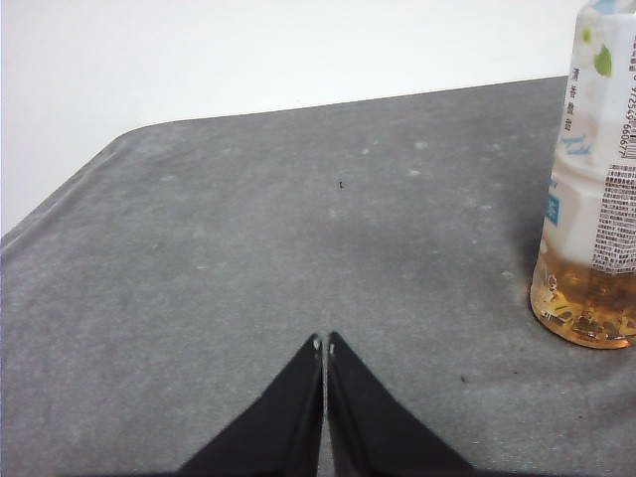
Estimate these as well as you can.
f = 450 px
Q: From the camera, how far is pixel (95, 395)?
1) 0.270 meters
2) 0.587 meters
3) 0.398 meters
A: 1)
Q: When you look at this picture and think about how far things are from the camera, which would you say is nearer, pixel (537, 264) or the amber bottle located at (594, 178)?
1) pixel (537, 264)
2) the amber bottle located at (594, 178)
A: 2)
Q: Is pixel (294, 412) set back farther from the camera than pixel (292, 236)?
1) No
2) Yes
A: 1)
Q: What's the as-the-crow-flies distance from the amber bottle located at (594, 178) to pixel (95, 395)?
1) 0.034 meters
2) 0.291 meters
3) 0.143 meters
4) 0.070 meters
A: 2)
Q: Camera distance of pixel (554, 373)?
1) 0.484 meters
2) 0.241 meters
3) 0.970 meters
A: 2)
